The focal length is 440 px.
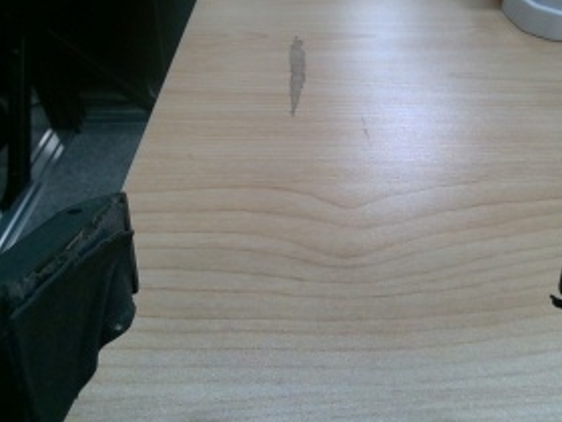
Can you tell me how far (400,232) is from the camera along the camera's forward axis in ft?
0.512

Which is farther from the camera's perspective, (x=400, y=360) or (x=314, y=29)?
(x=314, y=29)

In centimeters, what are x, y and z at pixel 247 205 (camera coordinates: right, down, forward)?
(-1.2, -0.2, 16.7)

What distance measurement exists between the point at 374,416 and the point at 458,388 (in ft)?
0.081

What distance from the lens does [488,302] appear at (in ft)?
0.441

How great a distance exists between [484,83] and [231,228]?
6.65 inches

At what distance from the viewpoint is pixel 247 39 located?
27.4 cm

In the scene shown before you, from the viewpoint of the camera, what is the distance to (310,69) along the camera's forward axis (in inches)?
9.63

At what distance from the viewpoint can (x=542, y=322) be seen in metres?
0.129

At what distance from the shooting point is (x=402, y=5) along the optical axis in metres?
0.317

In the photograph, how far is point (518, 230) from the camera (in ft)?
0.513

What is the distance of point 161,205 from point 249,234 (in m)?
0.037

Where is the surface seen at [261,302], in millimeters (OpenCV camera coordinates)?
(-6, 28, 136)

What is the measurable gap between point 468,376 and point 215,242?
90 millimetres

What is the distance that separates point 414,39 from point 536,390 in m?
0.227

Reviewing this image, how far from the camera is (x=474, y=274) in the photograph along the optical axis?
0.468 ft

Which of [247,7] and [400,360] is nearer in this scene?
[400,360]

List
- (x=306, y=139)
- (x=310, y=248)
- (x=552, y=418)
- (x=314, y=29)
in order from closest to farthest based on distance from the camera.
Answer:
(x=552, y=418) → (x=310, y=248) → (x=306, y=139) → (x=314, y=29)

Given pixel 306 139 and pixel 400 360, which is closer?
pixel 400 360

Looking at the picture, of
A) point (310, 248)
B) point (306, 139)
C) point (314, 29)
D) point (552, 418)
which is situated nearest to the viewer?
point (552, 418)

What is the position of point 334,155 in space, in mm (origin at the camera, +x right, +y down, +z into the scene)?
(23, -24, 188)

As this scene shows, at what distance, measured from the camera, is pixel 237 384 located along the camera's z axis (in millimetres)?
118

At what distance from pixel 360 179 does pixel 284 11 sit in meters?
0.186
